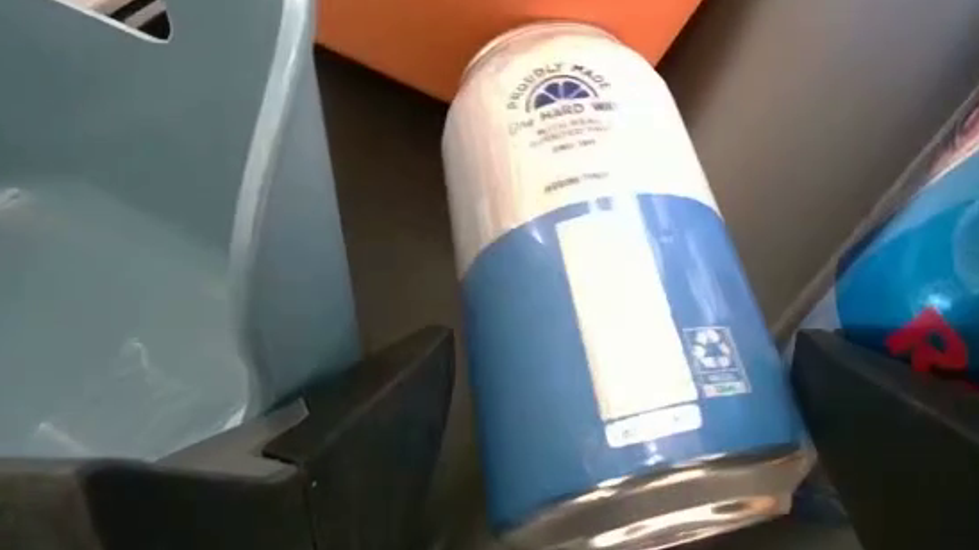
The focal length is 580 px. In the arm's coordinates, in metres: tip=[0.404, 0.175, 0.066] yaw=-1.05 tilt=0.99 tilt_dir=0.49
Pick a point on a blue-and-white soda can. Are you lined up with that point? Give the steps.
Blue-and-white soda can: at (645, 456)
Going straight down, the gripper lands at: (627, 356)
Error right in the image ≈ 0.001 m
Error up in the image ≈ -0.021 m
Image right, in the arm's axes = (cos(yaw), sin(yaw)) = (cos(-1.05), sin(-1.05)) = (0.498, -0.867)
Image up, in the arm's axes = (-sin(yaw), cos(yaw)) = (0.867, 0.498)
Move = error right * image right + error up * image up = 0.001 * (0.498, -0.867) + (-0.021) * (0.867, 0.498) = (-0.018, -0.011) m
New position = tip + move = (0.404, 0.175) + (-0.018, -0.011) = (0.386, 0.164) m
Length of the move = sqrt((-0.018)^2 + (-0.011)^2) = 0.021 m
Lined up (within 0.02 m)? 0.021 >= 0.02, so no
